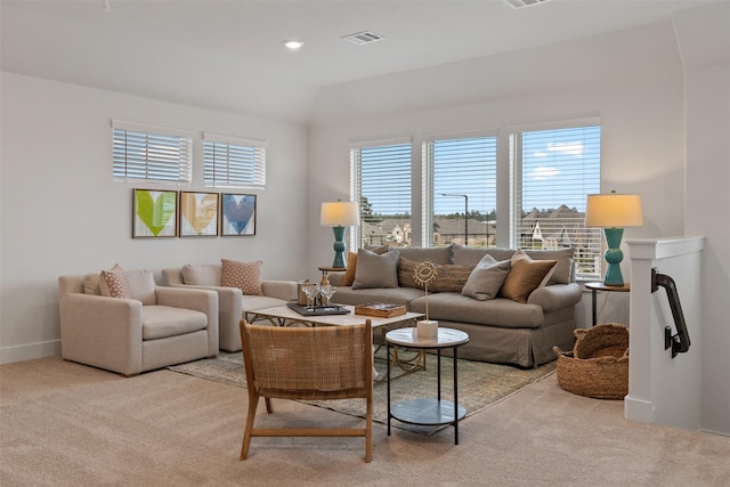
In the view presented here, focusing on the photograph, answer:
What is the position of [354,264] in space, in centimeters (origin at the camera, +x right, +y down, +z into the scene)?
(-12, 22, 659)

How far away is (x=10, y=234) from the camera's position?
5.18 meters

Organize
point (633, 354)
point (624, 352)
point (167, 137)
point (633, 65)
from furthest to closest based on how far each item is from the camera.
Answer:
point (167, 137), point (633, 65), point (624, 352), point (633, 354)

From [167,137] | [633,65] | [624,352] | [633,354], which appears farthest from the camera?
[167,137]

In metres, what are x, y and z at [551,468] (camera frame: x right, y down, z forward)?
(0.91, 1.10, 2.97)

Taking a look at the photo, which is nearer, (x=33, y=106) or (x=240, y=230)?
(x=33, y=106)

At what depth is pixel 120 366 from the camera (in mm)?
4762

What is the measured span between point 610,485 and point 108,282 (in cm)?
411

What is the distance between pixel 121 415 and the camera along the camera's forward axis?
3.77 metres

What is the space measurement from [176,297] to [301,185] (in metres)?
2.87

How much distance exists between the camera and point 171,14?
4.80m

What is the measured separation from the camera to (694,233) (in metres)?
4.93

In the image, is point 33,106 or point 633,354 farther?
point 33,106

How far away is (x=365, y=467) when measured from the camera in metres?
2.98

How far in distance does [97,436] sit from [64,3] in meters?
3.22

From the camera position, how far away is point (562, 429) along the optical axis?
3543mm

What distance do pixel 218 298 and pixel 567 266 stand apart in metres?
3.23

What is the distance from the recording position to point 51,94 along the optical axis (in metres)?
5.46

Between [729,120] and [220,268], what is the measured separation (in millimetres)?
4908

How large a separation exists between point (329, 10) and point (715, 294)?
3.81 meters

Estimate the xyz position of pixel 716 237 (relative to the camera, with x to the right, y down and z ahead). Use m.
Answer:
(2.81, -0.05, 4.84)

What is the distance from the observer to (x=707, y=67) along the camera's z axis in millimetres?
4809

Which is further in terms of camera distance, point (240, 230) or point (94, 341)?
point (240, 230)
